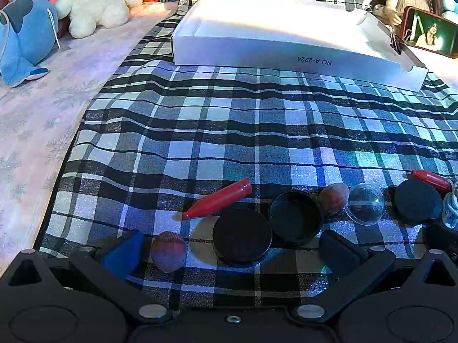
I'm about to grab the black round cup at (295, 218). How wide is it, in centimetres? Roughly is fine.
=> roughly 3 centimetres
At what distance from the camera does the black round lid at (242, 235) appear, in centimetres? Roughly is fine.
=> roughly 14 centimetres
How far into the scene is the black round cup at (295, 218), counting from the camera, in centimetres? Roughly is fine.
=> roughly 15 centimetres
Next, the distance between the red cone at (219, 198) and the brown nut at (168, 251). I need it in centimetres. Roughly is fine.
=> roughly 4 centimetres
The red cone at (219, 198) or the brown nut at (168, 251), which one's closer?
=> the brown nut
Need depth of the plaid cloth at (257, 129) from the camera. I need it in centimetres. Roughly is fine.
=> roughly 21 centimetres
